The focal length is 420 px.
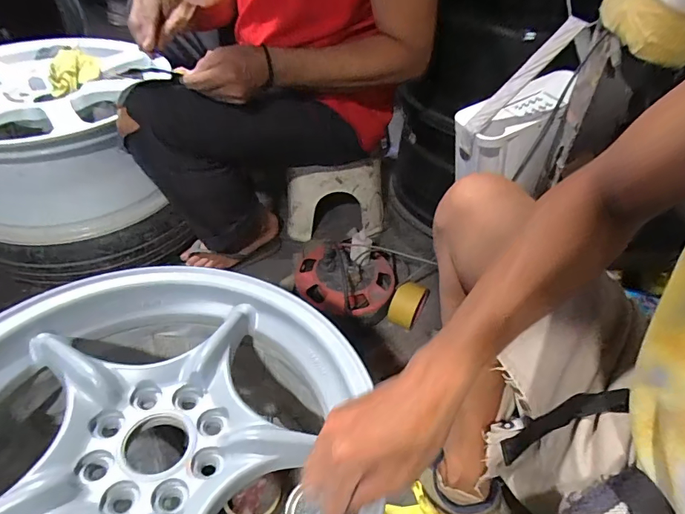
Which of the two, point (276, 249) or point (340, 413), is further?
point (276, 249)

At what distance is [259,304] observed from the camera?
511 millimetres

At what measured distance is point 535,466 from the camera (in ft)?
1.313

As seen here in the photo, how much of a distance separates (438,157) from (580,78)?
0.427 meters

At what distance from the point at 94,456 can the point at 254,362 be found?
0.739ft

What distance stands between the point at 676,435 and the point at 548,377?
0.171m

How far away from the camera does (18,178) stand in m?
0.720

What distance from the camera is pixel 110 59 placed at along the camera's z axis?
35.91 inches

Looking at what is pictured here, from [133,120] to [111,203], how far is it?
26.1 cm

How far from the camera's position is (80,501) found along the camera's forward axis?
0.327 m

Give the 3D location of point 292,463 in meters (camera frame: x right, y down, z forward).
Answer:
(-0.046, 0.189, 0.379)

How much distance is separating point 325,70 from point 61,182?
49.5 centimetres

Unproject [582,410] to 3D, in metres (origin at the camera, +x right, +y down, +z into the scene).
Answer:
(0.207, 0.133, 0.357)

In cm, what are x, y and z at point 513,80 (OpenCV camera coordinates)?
(23.8, -24.4, 59.4)

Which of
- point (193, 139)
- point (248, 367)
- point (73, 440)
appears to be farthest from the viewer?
point (193, 139)

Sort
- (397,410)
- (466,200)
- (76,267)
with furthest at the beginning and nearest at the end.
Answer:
1. (76,267)
2. (466,200)
3. (397,410)

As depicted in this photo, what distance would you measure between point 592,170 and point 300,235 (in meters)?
0.754

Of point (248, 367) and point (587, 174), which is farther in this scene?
point (248, 367)

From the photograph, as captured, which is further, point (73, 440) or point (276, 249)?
point (276, 249)

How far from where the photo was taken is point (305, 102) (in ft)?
2.360

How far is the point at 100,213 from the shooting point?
807mm

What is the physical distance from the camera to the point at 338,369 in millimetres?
464

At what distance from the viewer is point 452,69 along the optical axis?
860 mm
